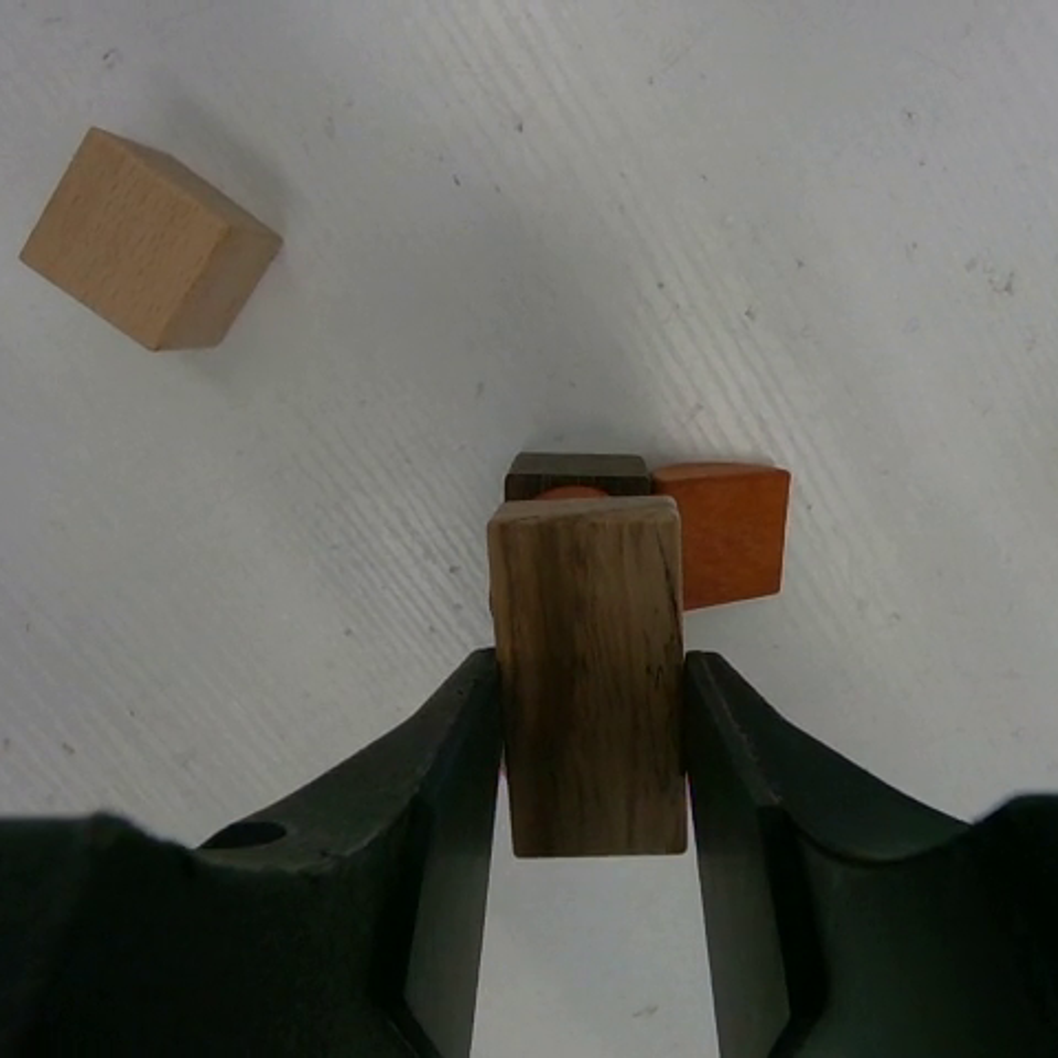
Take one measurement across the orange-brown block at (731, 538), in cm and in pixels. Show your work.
True span ≈ 3.2 cm
Endpoints: (719, 463), (741, 599)
Apparent span = √((741 − 719)² + (599 − 463)²) = 138 px
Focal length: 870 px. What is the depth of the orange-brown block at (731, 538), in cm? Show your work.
Depth = focal length × true span / apparent span = 870 × 3.2 / 138 = 20.2 cm
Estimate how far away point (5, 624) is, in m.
0.208
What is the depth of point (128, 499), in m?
0.201
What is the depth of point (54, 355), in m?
0.192
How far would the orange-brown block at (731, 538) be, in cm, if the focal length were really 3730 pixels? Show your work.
Depth = focal length × true span / apparent span = 3730 × 3.2 / 138 = 86.5 cm
